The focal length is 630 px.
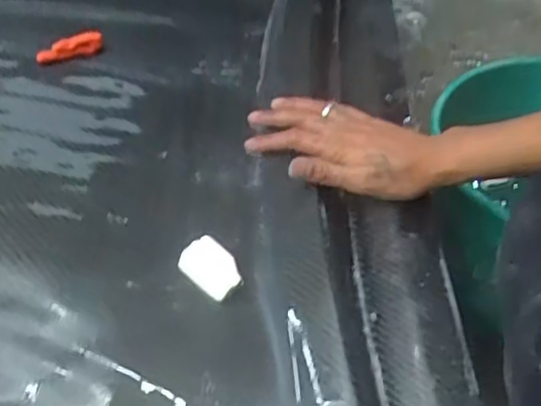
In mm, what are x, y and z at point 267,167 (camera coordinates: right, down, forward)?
(-2, -31, 549)

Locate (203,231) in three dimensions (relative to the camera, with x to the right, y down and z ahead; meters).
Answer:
(-0.054, 0.023, 0.501)

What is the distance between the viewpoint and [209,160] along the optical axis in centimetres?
55.5

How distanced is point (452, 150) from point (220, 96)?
24.1 centimetres

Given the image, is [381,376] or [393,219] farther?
[393,219]

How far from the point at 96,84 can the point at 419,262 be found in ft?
1.12

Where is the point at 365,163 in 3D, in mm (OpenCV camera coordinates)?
(80, -33, 527)

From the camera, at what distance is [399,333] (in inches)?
18.35

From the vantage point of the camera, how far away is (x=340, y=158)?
538 mm

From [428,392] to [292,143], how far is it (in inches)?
9.28

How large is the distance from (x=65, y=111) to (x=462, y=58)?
1.01 metres

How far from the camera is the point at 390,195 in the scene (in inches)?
20.96

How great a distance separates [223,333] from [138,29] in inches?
15.83

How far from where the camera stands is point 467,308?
0.79 metres

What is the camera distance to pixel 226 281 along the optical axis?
466 millimetres

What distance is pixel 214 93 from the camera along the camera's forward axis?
2.085 feet

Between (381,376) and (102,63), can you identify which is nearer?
(381,376)

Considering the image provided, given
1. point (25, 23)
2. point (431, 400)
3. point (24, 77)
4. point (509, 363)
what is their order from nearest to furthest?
1. point (509, 363)
2. point (431, 400)
3. point (24, 77)
4. point (25, 23)

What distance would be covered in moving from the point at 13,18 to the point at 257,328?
452 millimetres

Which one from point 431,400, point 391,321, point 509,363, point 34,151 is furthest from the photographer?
point 34,151

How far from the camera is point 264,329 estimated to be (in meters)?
0.45

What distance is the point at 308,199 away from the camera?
1.743 ft

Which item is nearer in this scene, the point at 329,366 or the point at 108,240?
the point at 329,366
